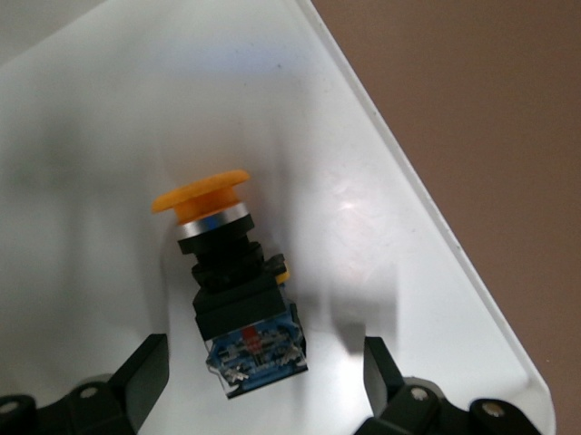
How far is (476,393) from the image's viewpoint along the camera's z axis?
161 mm

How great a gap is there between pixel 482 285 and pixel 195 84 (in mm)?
348

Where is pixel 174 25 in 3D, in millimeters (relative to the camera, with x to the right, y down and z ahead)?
(-51, -83, 150)

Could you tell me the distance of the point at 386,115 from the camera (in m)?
0.36

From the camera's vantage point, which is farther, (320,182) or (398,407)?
(320,182)

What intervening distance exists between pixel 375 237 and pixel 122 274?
113mm

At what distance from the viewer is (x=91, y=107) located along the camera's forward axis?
0.493 feet

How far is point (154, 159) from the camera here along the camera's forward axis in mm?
152

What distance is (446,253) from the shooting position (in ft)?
0.52

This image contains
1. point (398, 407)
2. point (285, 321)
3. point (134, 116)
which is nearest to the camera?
point (398, 407)

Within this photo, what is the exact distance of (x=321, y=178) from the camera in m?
0.15

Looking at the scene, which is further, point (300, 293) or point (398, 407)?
point (300, 293)

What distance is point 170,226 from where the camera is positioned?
0.15 m

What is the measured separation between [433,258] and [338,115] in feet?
0.25

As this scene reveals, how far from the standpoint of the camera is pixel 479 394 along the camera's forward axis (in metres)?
0.16

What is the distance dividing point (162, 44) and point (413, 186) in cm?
12.6

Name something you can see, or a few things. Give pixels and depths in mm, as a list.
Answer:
- button (232, 290): 129 mm

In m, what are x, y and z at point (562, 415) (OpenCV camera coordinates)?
(0.288, 0.211, 0.374)
